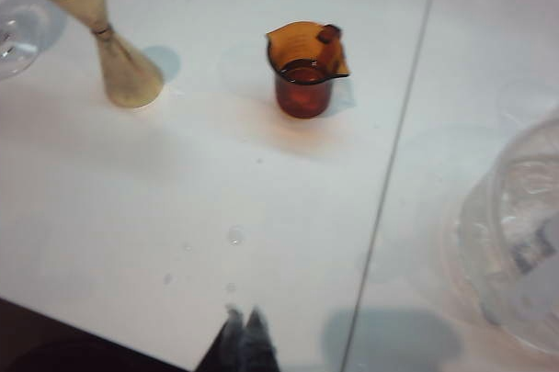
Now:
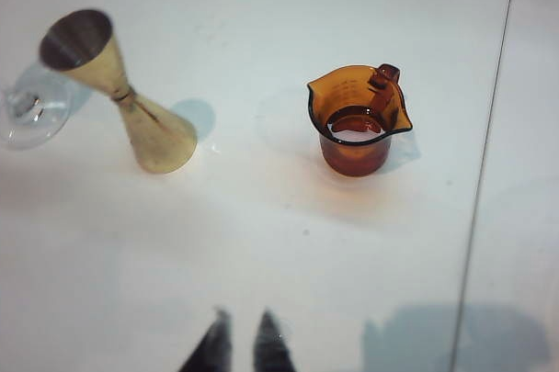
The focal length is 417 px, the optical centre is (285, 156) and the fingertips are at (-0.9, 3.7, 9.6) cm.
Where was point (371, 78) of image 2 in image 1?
[319, 34]
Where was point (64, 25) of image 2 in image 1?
out of view
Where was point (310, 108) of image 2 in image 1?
[268, 54]
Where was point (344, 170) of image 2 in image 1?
[293, 112]
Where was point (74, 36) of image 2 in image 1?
out of view
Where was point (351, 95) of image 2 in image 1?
[302, 48]
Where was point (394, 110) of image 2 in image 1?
[336, 61]
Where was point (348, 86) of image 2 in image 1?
[300, 40]
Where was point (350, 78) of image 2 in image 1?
[302, 33]
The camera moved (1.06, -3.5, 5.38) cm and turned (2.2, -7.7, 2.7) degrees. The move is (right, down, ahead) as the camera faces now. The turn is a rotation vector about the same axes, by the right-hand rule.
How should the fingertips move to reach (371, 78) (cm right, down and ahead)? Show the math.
Match in image 1: (319, 34)
Lens distortion: small
With the camera's turn undone = (319, 34) rotated by (-2.2, 7.7, -2.7) degrees = (370, 46)
Shift in y = 46 − 78 = -32 px
Pixels from centre = 46 − 156 = -110 px
Depth = (focal length × move down − pixels from centre × move ahead) ÷ shift = (417 × (-3.5) − (-110) × 5.38) ÷ (-32) = (-1459.5 − (-591.8)) ÷ (-32) = -867.7 ÷ (-32) = 27.1 cm
Right of the camera = (x − centre x) × depth ÷ focal length = (371 − 285) × 27.1 ÷ 417 = 5.6 cm
Down from the camera = (y − centre y) × depth ÷ focal length = (78 − 156) × 27.1 ÷ 417 = -5.1 cm
From the fingertips = (right, down, depth) − fingertips = (5.6, -5.1, 27.1) − (-0.9, 3.7, 9.6) = (6.5, -8.8, 17.5) cm
Between the fingers? no
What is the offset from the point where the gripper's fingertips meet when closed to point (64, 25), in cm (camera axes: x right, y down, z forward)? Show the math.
Match in image 1: out of view, so can't triangulate
Depth ≈ 24.1 cm
Right of the camera = (x − centre x) × depth ÷ focal length = (64 − 285) × 24.1 ÷ 417 = -12.8 cm
Down from the camera = (y − centre y) × depth ÷ focal length = (25 − 156) × 24.1 ÷ 417 = -7.6 cm
From the fingertips = (right, down, depth) − fingertips = (-12.8, -7.6, 24.1) − (-0.9, 3.7, 9.6) = (-11.9, -11.3, 14.5) cm
Between the fingers? no
